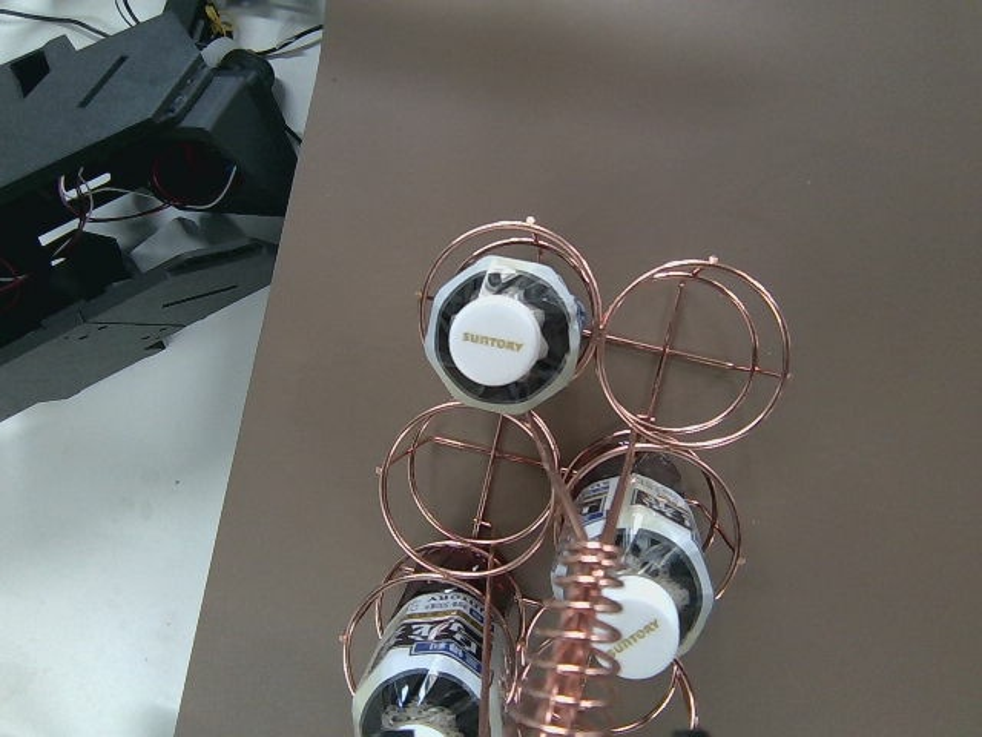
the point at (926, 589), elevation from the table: 0.000 m
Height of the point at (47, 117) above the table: 0.049 m
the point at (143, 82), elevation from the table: 0.038 m
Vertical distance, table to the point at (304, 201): 0.000 m
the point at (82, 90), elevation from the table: 0.039 m
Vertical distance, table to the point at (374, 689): 0.169 m
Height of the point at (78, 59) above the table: 0.024 m
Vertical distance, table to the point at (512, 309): 0.215 m
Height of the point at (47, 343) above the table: 0.042 m
